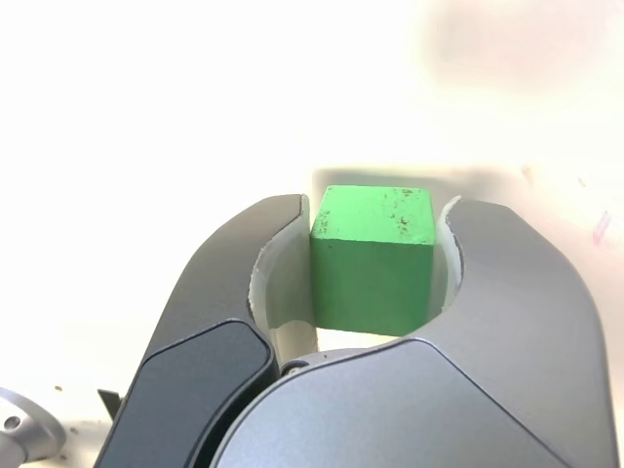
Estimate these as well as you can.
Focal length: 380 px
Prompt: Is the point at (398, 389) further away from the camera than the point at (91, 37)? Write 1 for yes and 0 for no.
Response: 0

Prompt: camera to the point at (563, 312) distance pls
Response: 65 mm

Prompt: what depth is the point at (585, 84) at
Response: 132 mm

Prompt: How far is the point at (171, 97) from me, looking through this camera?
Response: 167 mm

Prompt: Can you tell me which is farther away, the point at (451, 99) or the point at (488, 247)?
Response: the point at (451, 99)

